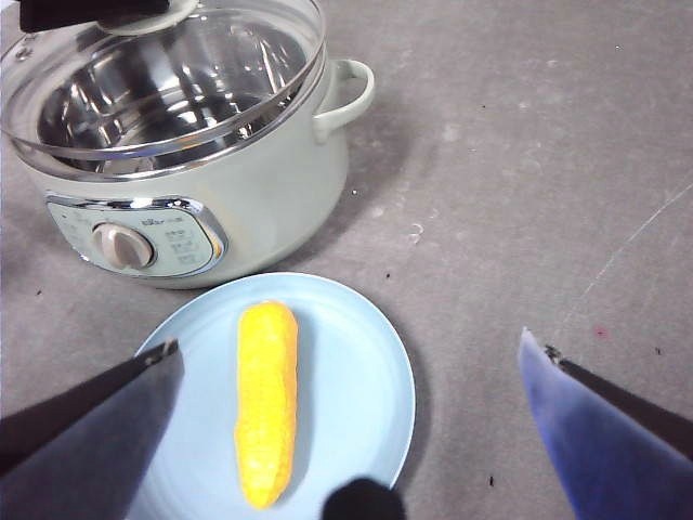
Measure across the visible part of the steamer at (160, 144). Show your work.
Physical span ≈ 23.7 cm
Edges: (9, 144), (345, 144)
Apparent span = 345 - 9 = 336 px
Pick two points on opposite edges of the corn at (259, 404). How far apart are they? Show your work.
Physical span ≈ 3.7 cm
Edges: (237, 404), (296, 406)
Apparent span = √((296 - 237)² + (406 - 404)²) = 59 px
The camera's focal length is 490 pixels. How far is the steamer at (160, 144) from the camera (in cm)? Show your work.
Distance = focal length · physical span / apparent span = 490 · 23.7 / 336 = 34.6 cm
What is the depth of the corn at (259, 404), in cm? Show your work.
Distance = focal length · physical span / apparent span = 490 · 3.7 / 59 = 30.7 cm
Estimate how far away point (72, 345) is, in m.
0.38
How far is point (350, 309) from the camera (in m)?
0.36
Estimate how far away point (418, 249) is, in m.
0.41
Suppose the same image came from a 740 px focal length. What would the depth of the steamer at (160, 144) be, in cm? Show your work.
Distance = focal length · physical span / apparent span = 740 · 23.7 / 336 = 52.2 cm
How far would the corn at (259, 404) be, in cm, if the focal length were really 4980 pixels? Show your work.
Distance = focal length · physical span / apparent span = 4980 · 3.7 / 59 = 312.3 cm
